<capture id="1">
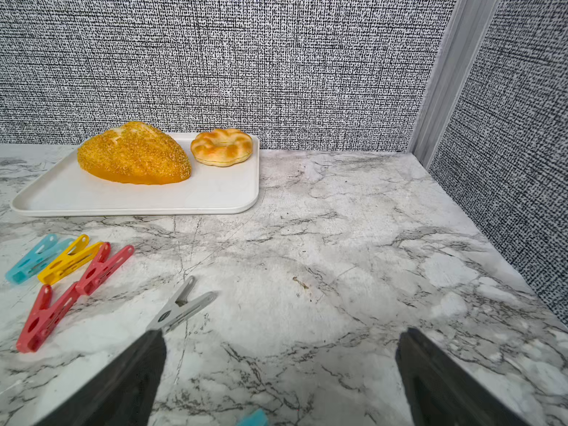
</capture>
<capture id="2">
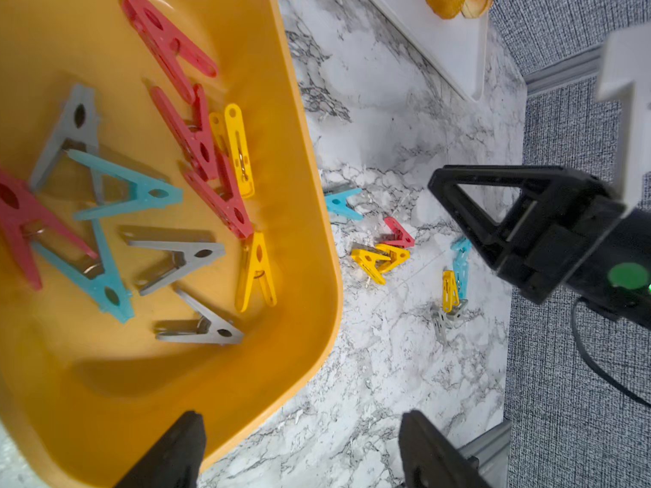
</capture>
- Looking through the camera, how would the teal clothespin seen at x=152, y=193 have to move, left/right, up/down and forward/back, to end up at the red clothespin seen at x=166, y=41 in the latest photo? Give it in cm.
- right by 0.8 cm, up by 8.2 cm and forward by 0.1 cm
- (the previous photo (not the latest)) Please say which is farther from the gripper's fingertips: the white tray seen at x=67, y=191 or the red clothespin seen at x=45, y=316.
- the white tray
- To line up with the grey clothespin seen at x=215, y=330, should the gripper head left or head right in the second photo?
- left
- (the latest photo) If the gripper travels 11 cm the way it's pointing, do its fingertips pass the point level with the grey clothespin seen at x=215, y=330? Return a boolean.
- true
